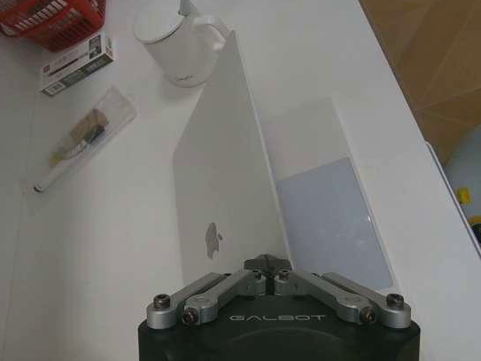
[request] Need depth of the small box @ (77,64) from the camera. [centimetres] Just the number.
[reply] 60.1
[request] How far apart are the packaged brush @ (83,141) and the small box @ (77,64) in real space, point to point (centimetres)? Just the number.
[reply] 16.6
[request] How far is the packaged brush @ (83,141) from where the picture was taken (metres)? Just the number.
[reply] 0.531
